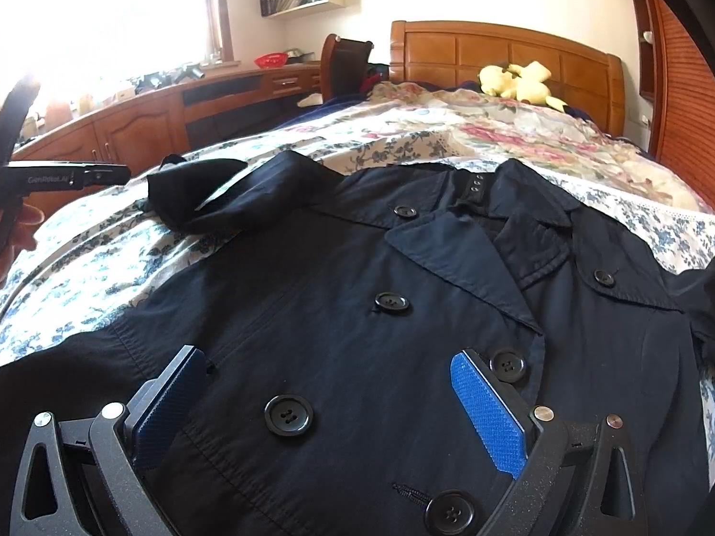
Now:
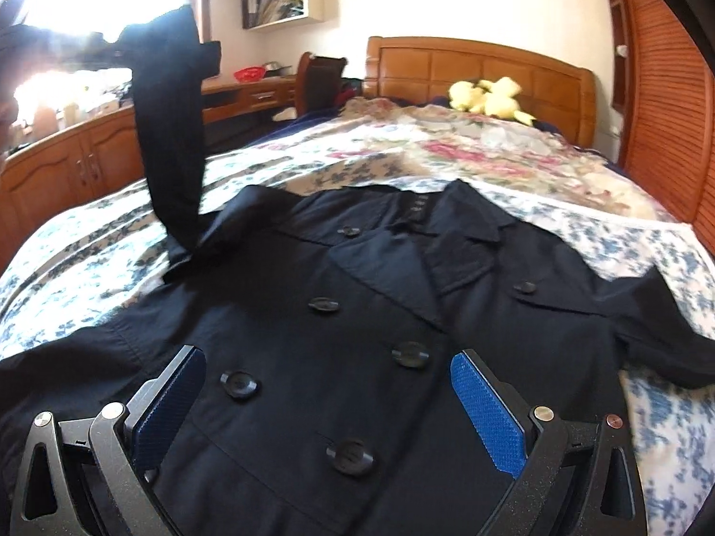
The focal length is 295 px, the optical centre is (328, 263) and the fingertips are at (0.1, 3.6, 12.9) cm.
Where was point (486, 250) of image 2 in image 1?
[558, 236]
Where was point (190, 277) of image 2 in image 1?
[214, 266]
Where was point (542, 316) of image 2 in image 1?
[625, 312]
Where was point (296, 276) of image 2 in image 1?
[348, 265]
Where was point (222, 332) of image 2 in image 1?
[258, 338]
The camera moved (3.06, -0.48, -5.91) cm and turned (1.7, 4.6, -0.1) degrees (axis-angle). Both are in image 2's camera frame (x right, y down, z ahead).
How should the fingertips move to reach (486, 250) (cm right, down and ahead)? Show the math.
Same point in image 1: (558, 236)
Lens distortion: too large to triangulate
Depth ~ 31.1 cm
Right of the camera ~ 18.6 cm
Down from the camera ~ -1.5 cm
From the fingertips = (right, down, depth) - fingertips = (18.6, -1.5, 31.1) - (0.1, 3.6, 12.9) = (18.5, -5.1, 18.2) cm
Between the fingers? no
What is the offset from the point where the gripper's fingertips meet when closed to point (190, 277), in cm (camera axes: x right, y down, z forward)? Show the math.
Same point in image 1: (214, 266)
Lens distortion: small
With the camera's turn undone = (214, 266) rotated by (-1.7, -4.6, 0.1) degrees = (186, 275)
Parallax in x = 186 - 190 = -4 px, too small to triangulate
Depth ~ 28.3 cm
Right of the camera ~ -14.3 cm
Down from the camera ~ 1.5 cm
From the fingertips = (right, down, depth) - fingertips = (-14.3, 1.5, 28.3) - (0.1, 3.6, 12.9) = (-14.4, -2.1, 15.4) cm
Between the fingers? no
